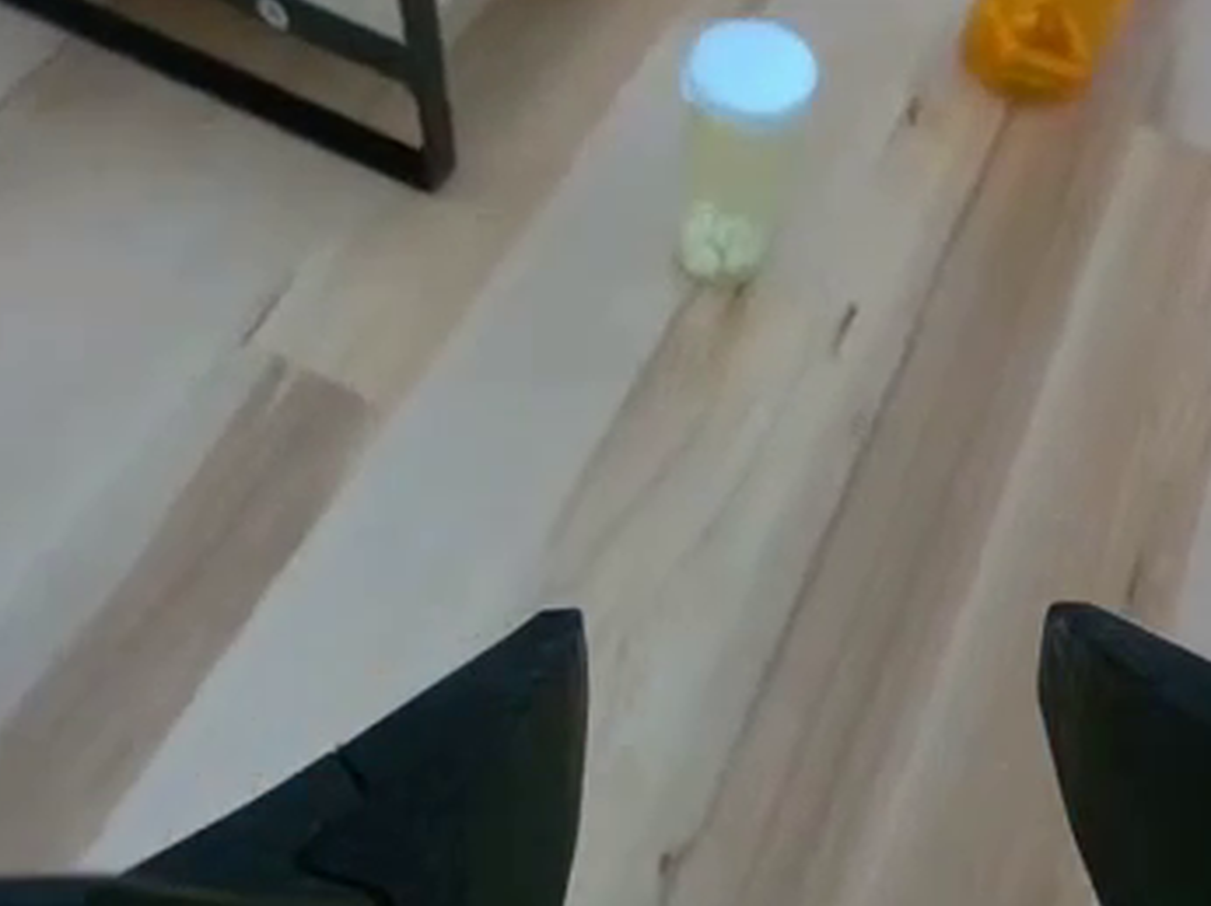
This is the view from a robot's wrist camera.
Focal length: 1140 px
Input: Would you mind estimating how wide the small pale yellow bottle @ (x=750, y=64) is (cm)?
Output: 2.4
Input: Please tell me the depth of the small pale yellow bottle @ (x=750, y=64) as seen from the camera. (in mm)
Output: 228
